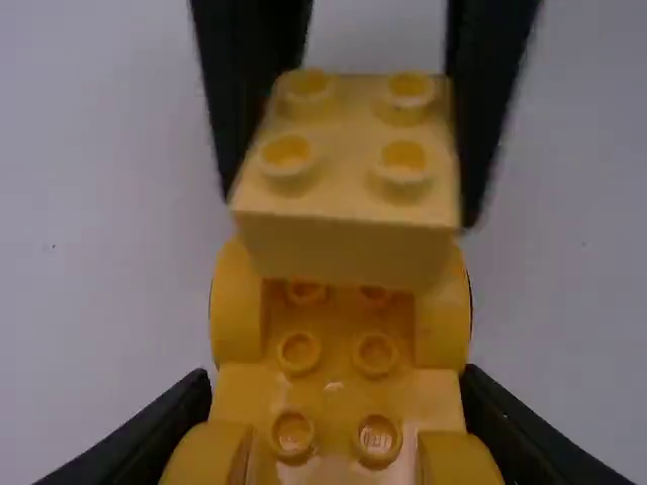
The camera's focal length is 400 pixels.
Between point [532, 189] and the pale yellow block at pixel [349, 227], the one that lies farther from the camera is point [532, 189].
Point [66, 328] has a depth from the camera of 0.11 m.
When point [342, 372] and point [189, 189] are compared by camera distance, the farther is point [189, 189].
